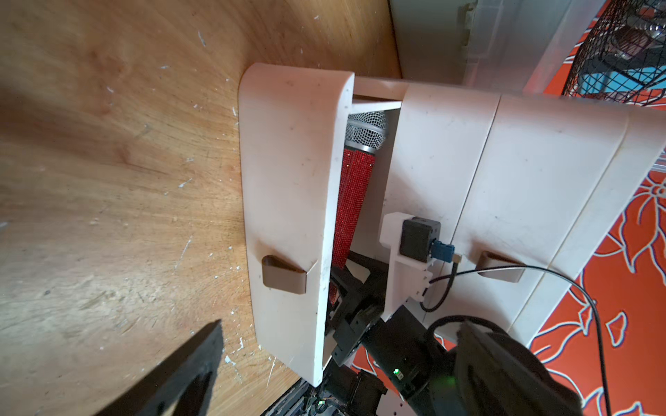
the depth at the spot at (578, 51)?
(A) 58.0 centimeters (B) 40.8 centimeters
B
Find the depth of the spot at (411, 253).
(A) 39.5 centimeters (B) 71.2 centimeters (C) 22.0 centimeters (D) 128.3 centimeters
C
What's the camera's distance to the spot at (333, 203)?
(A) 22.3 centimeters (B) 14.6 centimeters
B
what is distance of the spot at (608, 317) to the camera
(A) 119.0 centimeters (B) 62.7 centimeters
B
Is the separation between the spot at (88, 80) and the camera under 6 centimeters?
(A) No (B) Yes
A
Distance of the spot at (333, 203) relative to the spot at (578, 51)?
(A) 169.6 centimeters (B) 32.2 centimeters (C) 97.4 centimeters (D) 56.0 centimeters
D
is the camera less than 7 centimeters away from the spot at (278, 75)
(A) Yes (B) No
B
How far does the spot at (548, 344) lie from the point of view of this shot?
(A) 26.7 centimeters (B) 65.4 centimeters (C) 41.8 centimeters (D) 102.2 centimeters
B
